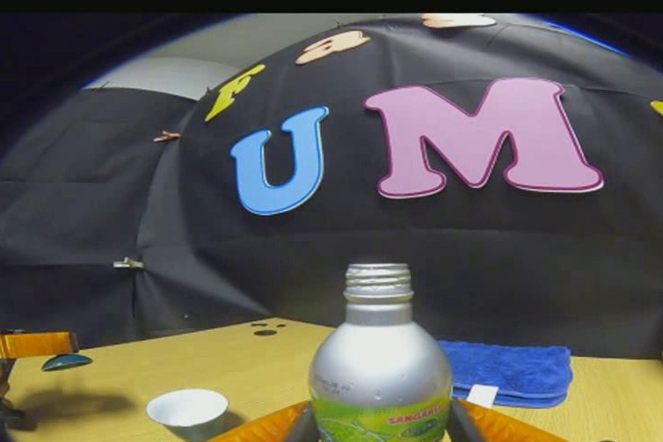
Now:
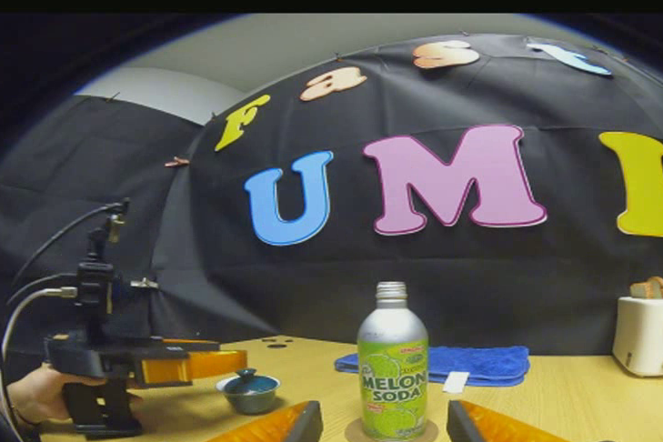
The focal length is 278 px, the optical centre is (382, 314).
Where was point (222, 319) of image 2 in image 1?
[212, 301]
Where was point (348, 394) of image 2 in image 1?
hidden
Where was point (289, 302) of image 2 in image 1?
[283, 279]
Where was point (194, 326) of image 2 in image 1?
[181, 308]
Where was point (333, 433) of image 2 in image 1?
out of view
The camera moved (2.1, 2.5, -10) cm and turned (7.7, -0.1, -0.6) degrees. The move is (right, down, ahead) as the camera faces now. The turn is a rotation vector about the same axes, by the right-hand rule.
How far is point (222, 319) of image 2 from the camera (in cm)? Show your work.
Same point in image 1: (212, 301)
Lens distortion: too large to triangulate
Depth by eye ≈ 81.4 cm
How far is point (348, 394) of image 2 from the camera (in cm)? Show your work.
Same point in image 1: hidden, so can't triangulate
Depth by eye ≈ 37.2 cm
